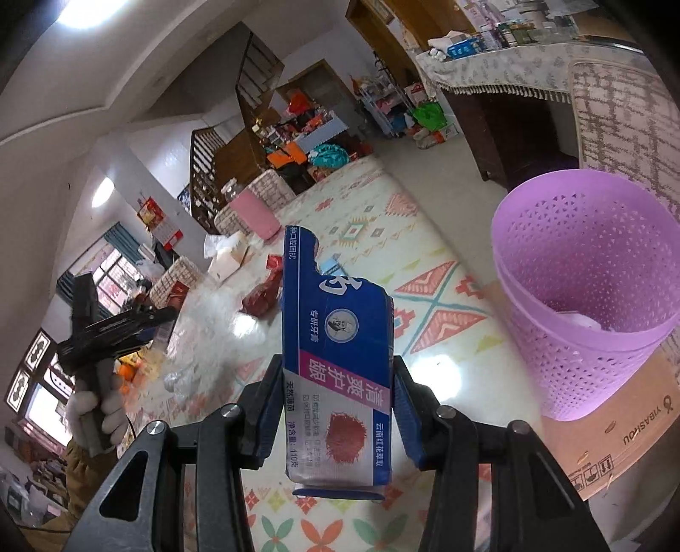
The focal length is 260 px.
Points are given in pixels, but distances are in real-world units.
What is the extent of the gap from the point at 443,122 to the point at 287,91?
280.9 centimetres

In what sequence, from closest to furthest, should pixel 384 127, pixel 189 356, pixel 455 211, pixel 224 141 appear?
pixel 189 356 → pixel 455 211 → pixel 384 127 → pixel 224 141

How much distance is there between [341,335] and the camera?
4.18 inches

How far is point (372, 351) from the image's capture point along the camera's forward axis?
10.6cm

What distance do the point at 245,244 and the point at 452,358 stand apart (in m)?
0.689

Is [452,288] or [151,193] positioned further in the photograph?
[151,193]

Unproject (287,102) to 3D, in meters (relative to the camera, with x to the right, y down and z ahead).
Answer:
(-0.805, -3.213, 3.480)

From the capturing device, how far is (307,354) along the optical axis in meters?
0.101

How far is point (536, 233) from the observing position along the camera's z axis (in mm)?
225

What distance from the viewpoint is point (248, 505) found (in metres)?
0.173

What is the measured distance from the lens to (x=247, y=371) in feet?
1.051

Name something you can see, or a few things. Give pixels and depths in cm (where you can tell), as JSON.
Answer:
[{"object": "torn blue toothpaste box", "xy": [336, 306], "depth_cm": 11.0}, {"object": "cardboard box", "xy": [616, 433]}, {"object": "purple mesh basket", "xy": [587, 289]}]

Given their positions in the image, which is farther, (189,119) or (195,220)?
(189,119)

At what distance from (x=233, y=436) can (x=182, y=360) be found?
55.7cm

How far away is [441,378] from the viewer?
0.550 feet

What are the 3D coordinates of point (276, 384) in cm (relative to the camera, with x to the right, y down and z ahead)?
(-2.2, 3.4, 9.2)

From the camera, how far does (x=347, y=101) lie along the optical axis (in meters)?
3.840

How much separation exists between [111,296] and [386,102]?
7.048 meters
